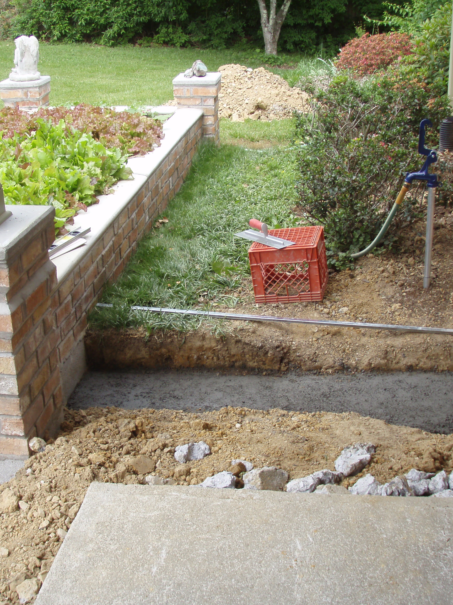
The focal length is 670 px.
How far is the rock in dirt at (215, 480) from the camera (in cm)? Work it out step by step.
Opposite edges: (198, 485), (235, 485)
True size ≈ 14.3 cm
Apparent size = 235 − 198 = 37 px
Distance = focal length × true size / apparent size = 670 × 14.3 / 37 = 258.9 cm
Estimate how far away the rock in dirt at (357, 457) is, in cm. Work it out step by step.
Opposite edges: (368, 442), (345, 476)
True size ≈ 16.7 cm
Apparent size = √((368 − 345)² + (476 − 442)²) = 41 px
Distance = focal length × true size / apparent size = 670 × 16.7 / 41 = 272.9 cm
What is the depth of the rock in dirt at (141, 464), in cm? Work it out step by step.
Opposite edges: (128, 464), (155, 464)
True size ≈ 11.1 cm
Apparent size = 155 − 128 = 27 px
Distance = focal length × true size / apparent size = 670 × 11.1 / 27 = 275.4 cm
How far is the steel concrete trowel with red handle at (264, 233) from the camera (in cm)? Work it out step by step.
Opposite edges: (234, 235), (294, 244)
True size ≈ 37.4 cm
Apparent size = √((294 − 234)² + (244 − 235)²) = 61 px
Distance = focal length × true size / apparent size = 670 × 37.4 / 61 = 410.8 cm
